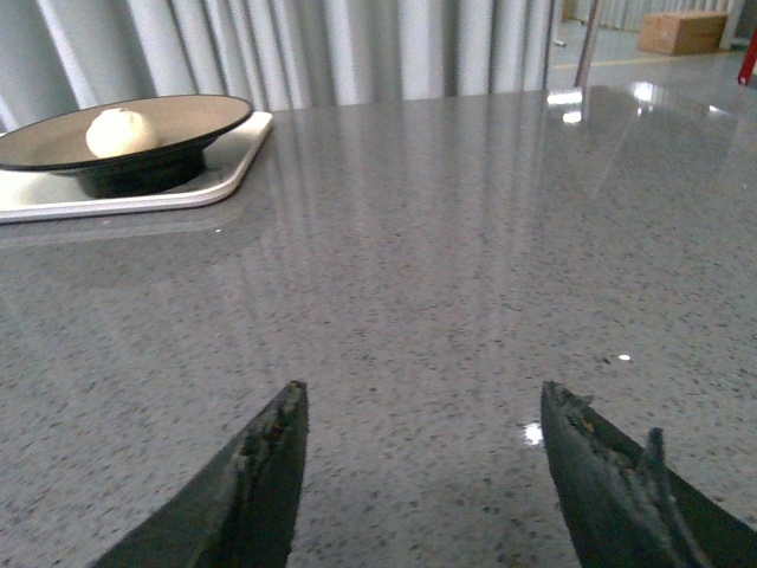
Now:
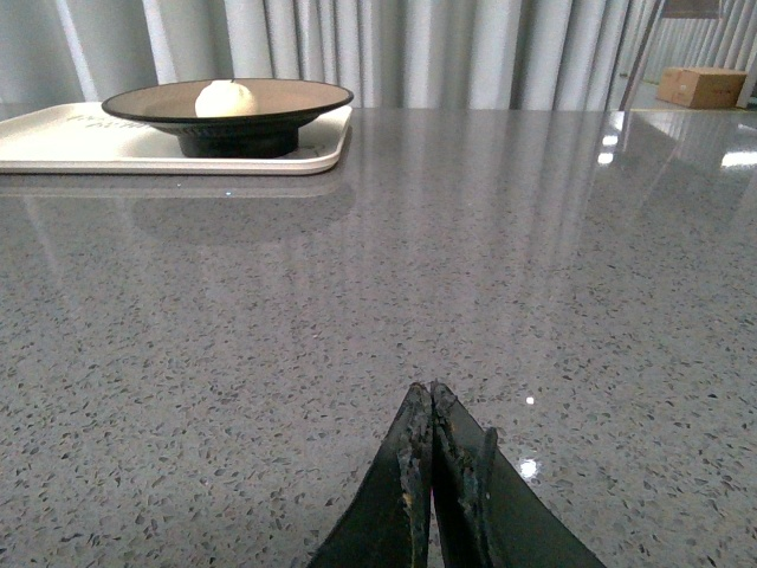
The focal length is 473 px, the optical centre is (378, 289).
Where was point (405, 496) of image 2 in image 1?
on the gripper
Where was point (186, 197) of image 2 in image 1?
[71, 246]
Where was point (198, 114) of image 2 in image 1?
[89, 150]
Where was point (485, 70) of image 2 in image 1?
[414, 58]
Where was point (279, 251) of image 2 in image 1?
[144, 311]
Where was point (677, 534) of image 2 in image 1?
out of view
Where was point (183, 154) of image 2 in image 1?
[83, 191]
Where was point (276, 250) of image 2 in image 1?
[140, 310]
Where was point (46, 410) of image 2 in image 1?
out of view
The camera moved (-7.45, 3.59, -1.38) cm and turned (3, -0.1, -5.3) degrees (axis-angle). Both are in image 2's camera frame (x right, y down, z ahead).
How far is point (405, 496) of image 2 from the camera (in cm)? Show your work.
Match in image 1: it moves with the camera, so can't triangulate
Depth ~ 6.7 cm
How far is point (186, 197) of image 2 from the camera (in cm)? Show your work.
Match in image 1: (71, 246)
Lens distortion: small
Without the rotation = (71, 246) rotated by (-3, 0.1, 5.3) degrees = (78, 243)
Shift in x = 78 - 186 = -108 px
Pixels from centre = 78 - 378 = -300 px
Depth = (focal length * move right - pixels from centre * move ahead) / shift = (473 * (-7.45) - (-300) * (-1.38)) / (-108) = (-3523.85 - 414) / (-108) = -3937.85 / (-108) = 36.5 cm
